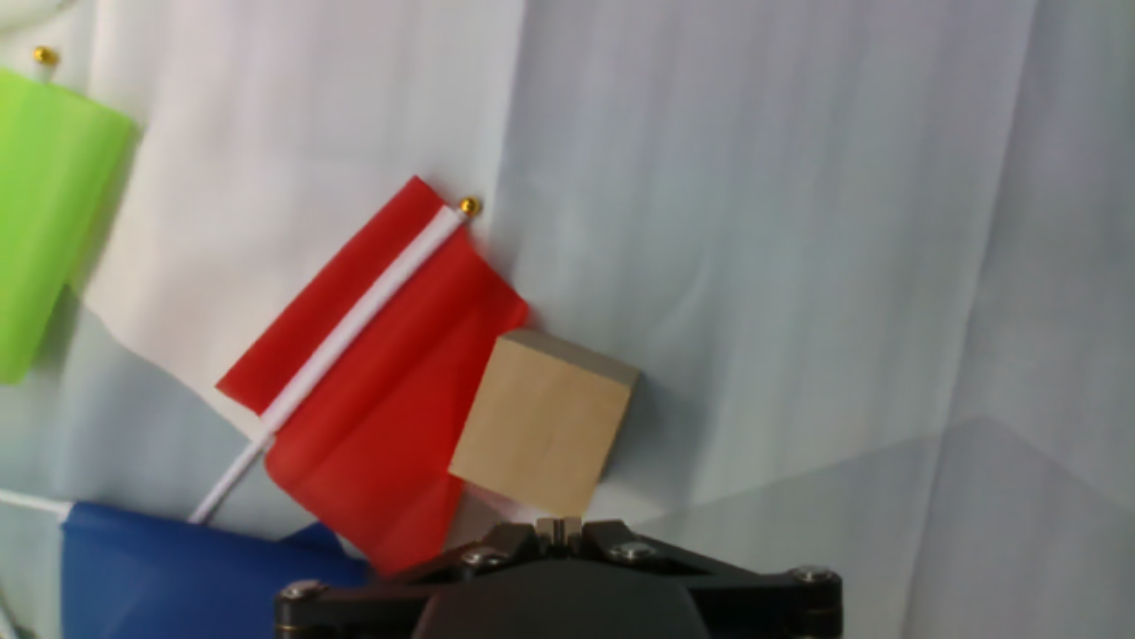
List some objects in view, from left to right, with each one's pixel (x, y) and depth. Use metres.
- green flag: [61, 151], 0.376 m
- blue flag: [128, 575], 0.385 m
- red flag: [369, 449], 0.377 m
- wooden block: [545, 418], 0.316 m

